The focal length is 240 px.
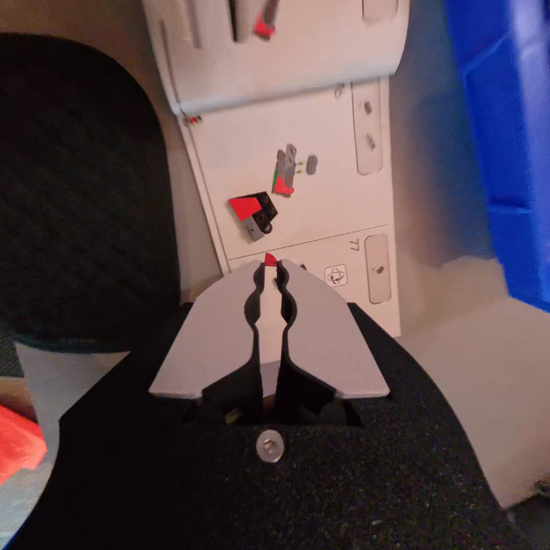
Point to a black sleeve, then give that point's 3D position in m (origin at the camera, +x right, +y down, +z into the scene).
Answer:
(73, 193), at (-0.115, -0.046, 0.139)

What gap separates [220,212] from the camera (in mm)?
163

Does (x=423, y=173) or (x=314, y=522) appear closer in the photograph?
(x=314, y=522)

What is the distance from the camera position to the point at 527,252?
0.444 feet

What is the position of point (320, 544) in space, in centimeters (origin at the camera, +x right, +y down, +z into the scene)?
(0.7, 4.3, 3.8)

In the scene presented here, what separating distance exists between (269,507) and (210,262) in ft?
0.49

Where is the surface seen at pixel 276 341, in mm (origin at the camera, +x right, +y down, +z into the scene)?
(1, 54, 196)

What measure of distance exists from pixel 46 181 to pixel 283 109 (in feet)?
0.47

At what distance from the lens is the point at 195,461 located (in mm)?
47

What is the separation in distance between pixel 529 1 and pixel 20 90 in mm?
231

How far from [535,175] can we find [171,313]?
0.22 metres

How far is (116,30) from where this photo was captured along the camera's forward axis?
0.13 meters

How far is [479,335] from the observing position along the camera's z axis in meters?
0.20

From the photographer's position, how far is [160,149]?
5.70 inches

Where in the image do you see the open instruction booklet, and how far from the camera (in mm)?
[314,209], 167 mm

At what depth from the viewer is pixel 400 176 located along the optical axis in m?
0.16

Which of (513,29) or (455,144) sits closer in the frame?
(513,29)

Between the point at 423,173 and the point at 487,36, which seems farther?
the point at 423,173

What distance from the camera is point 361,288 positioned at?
0.19 meters
